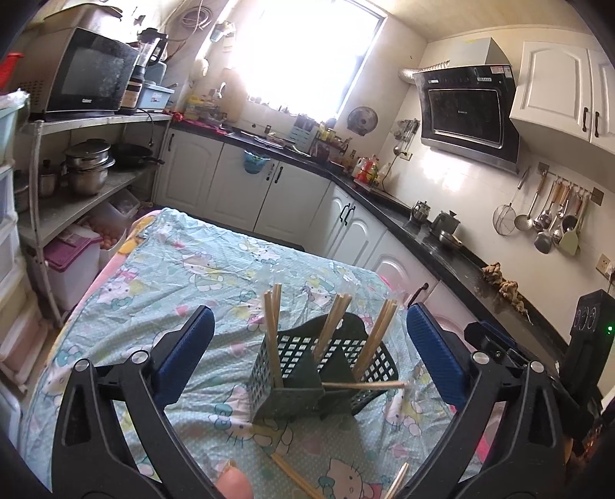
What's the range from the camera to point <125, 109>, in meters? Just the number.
0.687
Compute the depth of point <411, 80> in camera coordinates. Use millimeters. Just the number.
1747
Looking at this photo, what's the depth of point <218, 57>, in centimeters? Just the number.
148.3
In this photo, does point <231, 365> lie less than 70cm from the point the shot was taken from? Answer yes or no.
yes
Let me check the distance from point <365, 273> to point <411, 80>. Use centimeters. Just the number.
213.0
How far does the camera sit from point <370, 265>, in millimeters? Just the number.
1065
